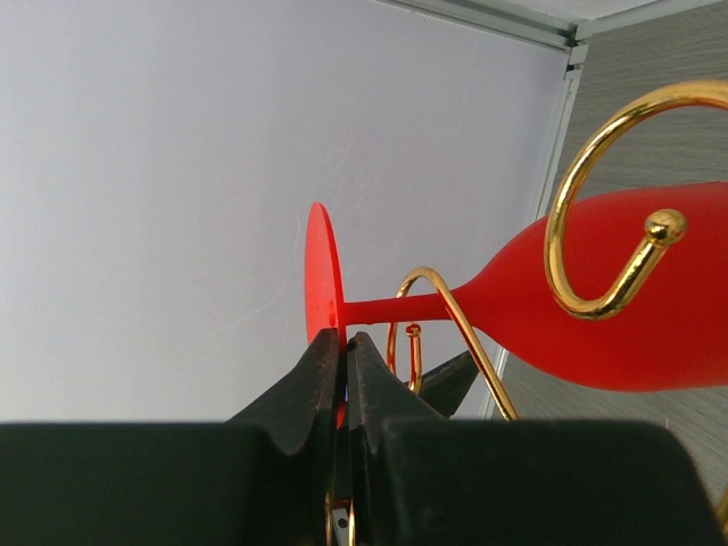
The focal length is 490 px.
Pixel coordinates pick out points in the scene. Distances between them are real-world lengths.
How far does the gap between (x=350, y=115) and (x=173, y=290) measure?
0.313 metres

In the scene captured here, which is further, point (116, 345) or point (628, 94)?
point (116, 345)

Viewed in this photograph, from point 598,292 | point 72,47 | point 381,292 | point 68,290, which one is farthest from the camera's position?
point 381,292

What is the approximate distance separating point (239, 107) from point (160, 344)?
0.314m

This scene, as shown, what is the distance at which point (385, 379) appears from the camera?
10.0cm

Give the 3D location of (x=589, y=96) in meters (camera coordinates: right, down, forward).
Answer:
(0.262, -0.205, 0.576)

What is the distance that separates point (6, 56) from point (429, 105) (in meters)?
0.478

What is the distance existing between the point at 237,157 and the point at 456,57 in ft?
1.006

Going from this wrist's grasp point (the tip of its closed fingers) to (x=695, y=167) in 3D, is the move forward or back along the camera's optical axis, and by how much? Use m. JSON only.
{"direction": "forward", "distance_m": 0.294}

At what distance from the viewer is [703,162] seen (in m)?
0.436

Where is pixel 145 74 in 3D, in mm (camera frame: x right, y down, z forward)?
(-244, -221, 540)

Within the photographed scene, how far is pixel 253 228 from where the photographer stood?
2.036 ft

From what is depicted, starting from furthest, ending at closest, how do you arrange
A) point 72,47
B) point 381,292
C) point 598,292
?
point 381,292, point 72,47, point 598,292

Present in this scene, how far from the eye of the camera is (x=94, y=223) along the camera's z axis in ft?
1.860

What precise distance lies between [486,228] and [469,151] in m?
0.112

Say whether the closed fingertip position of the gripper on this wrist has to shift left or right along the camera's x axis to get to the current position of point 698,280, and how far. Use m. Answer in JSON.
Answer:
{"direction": "right", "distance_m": 0.117}

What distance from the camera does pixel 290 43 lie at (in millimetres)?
574

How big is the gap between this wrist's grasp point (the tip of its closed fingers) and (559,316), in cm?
7.5

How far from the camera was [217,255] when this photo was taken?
618 millimetres

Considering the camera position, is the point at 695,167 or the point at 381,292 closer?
the point at 695,167

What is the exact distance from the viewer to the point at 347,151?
62.7 cm

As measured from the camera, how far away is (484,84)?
0.653 meters

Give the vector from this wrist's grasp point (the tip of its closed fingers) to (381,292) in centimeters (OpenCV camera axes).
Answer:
(3.1, 0.8, 54.6)

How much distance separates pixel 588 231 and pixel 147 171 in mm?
526

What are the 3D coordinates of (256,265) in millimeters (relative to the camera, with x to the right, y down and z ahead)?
(-140, -10, 635)

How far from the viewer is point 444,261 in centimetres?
70.8

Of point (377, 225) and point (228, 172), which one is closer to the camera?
point (228, 172)
